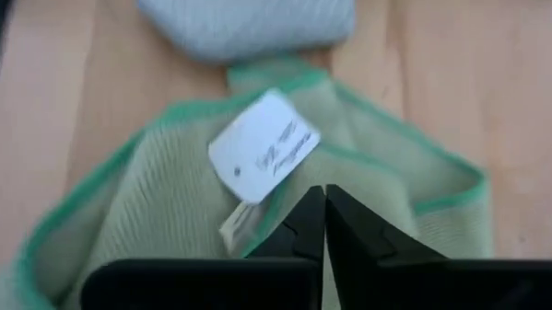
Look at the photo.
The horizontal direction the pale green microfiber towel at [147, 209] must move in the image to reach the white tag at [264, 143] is right.
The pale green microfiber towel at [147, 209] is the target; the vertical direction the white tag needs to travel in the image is down.
